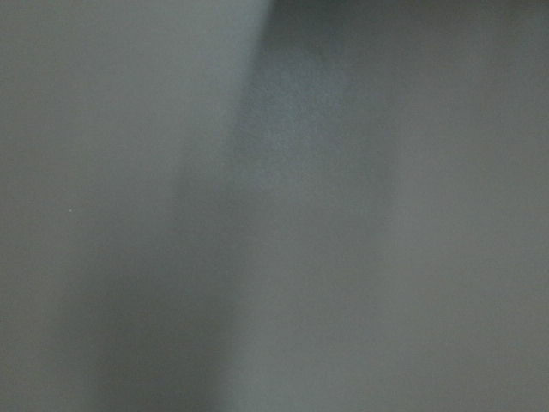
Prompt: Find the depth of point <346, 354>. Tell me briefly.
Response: The estimated depth of point <346, 354> from the camera is 11.7 in.

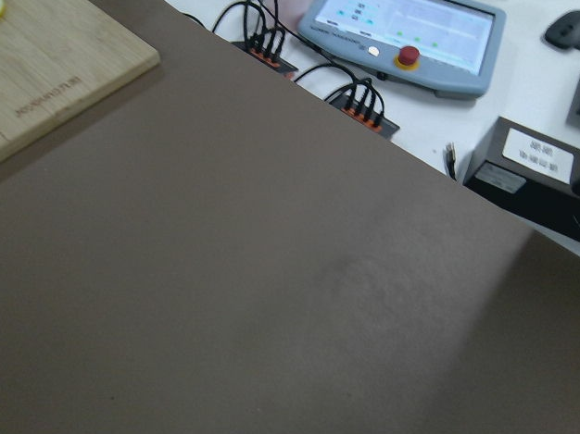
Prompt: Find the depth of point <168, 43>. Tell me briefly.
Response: The estimated depth of point <168, 43> from the camera is 19.3 in.

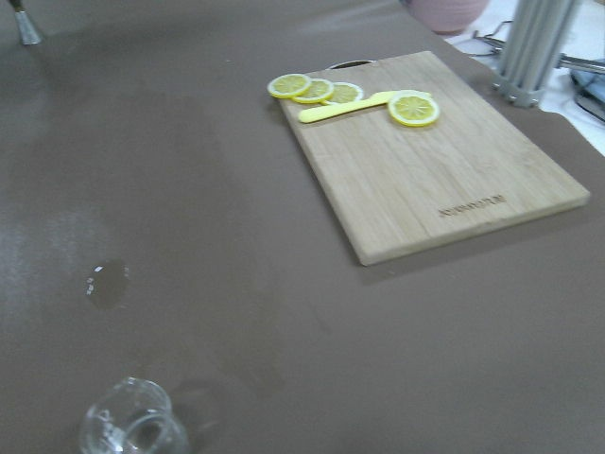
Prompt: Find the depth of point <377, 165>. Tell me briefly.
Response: The estimated depth of point <377, 165> from the camera is 18.3 in.

